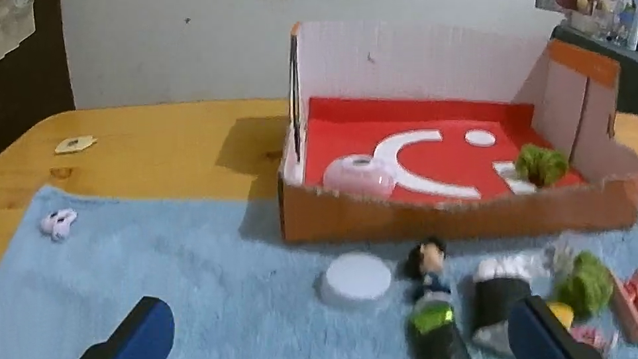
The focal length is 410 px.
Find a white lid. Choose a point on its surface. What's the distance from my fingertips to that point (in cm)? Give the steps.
Where the fingertips would meet: at (339, 289), depth ≈ 13.1 cm
White lid: at (358, 278), depth ≈ 21.6 cm
Forward = object depth - fingertip depth = 21.6 - 13.1 = 8.5 cm
Right of the fingertips ≈ 1.0 cm
Down from the fingertips ≈ 1.6 cm
Distance = sqrt(forward^2 + right^2 + down^2) = sqrt(8.5^2 + 1.0^2 + 1.6^2) = 8.7 cm
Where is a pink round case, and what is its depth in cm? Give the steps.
Position in the image: (360, 175)
Edge pixels: (324, 172), (391, 178)
Apparent size = sqrt((391 - 324)^2 + (178 - 172)^2) = 67 px
Actual size ≈ 4.7 cm
Distance = focal length * actual size / apparent size = 410 * 4.7 / 67 = 28.8 cm
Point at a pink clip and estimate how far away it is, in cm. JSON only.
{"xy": [633, 307], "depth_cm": 18.2}
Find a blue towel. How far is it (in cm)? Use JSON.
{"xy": [220, 320], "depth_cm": 19.9}
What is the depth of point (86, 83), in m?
1.323
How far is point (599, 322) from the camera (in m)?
0.190
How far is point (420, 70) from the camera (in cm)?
40.8
